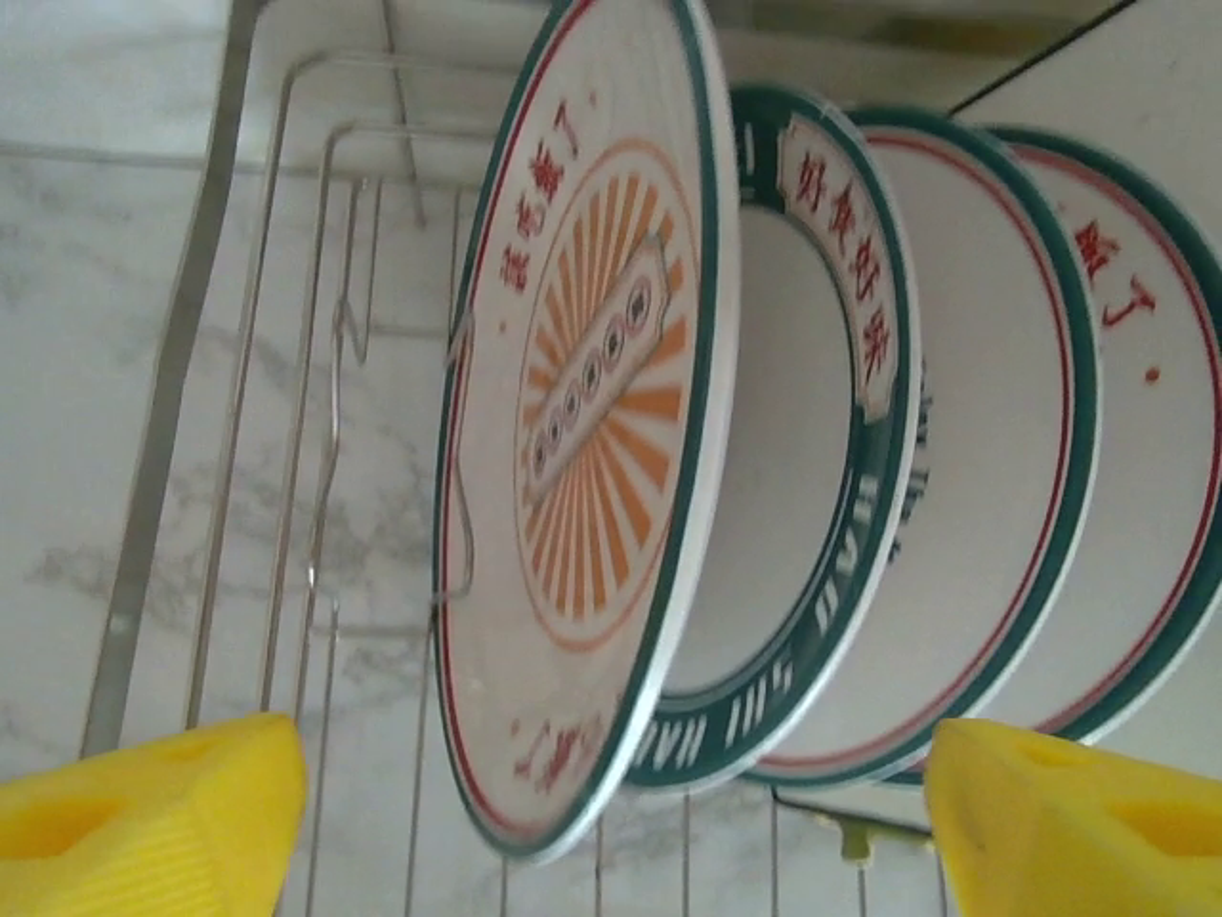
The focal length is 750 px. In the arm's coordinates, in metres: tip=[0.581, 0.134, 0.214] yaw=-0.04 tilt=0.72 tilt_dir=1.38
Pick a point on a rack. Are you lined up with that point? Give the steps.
Rack: pixel (168, 383)
Where the gripper would land, going straight down: (603, 746)
Gap right in the picture ~ -0.100 m
Gap up in the picture ~ 0.079 m
Picture right, in the arm's axes = (cos(yaw), sin(yaw)) = (cos(-0.04), sin(-0.04)) = (0.999, -0.040)
Picture up, in the arm's axes = (-sin(yaw), cos(yaw)) = (0.040, 0.999)
Move = gap right * picture right + gap up * picture up = -0.100 * (0.999, -0.040) + 0.079 * (0.040, 0.999) = (-0.097, 0.083) m
Goal = tip + move = (0.581, 0.134) + (-0.097, 0.083) = (0.484, 0.217) m
Length of the move = sqrt((-0.097)**2 + 0.083**2) = 0.128 m
Lined up (within 0.02 m)? 0.128 >= 0.02, so no
